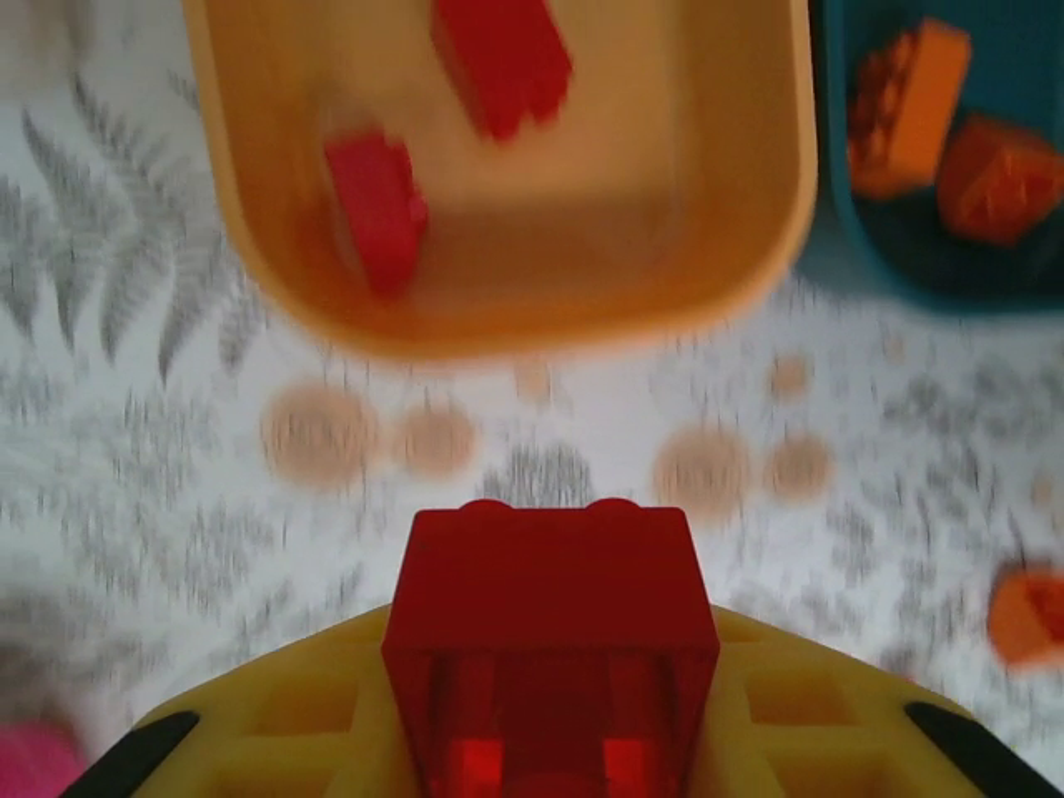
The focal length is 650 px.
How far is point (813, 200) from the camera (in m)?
0.201
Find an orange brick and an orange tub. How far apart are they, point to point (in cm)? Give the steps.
Orange brick: pixel (910, 82), depth ≈ 22.1 cm
Orange tub: pixel (652, 211), depth ≈ 24.1 cm
Offset across the image ≈ 9.5 cm
Depth offset = 24.1 − 22.1 = 2.0 cm
Straight-line distance = √(offset across the image² + depth offset²) = √(9.5² + 2.0²) = 9.7 cm
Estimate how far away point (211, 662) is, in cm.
23.4
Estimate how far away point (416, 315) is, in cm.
22.5
